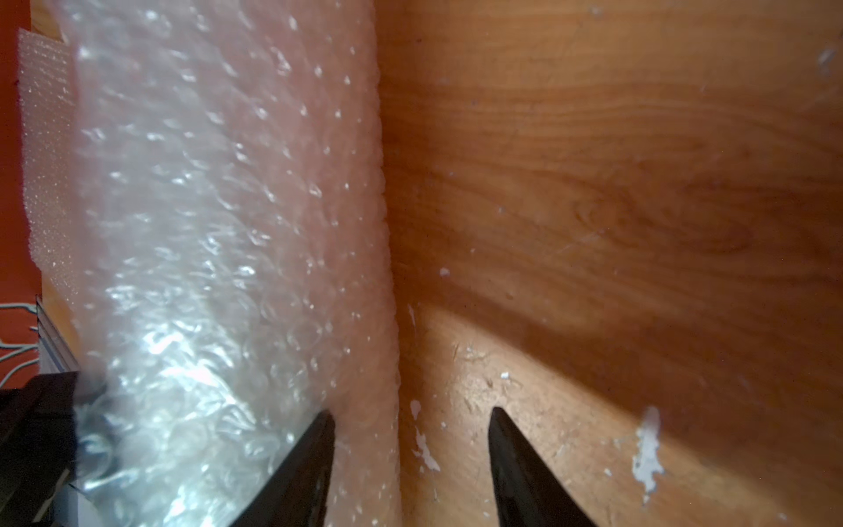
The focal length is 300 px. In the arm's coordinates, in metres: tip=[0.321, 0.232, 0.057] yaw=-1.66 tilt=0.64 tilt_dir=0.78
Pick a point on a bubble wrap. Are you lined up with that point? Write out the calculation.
Bubble wrap: at (194, 128)
Going straight down, the gripper lands at: (461, 372)
Gap right in the image ≈ -0.041 m
Gap up in the image ≈ 0.082 m
Image right, in the arm's axes = (cos(yaw), sin(yaw)) = (cos(-1.66), sin(-1.66)) = (-0.089, -0.996)
Image up, in the arm's axes = (-sin(yaw), cos(yaw)) = (0.996, -0.089)
Move = gap right · image right + gap up · image up = -0.041 · (-0.089, -0.996) + 0.082 · (0.996, -0.089) = (0.085, 0.034) m
New position = tip + move = (0.321, 0.232) + (0.085, 0.034) = (0.406, 0.266) m
Distance to move = √(0.085² + 0.034²) = 0.092 m
Lined up (within 0.02 m)? 0.092 ≥ 0.02, so no
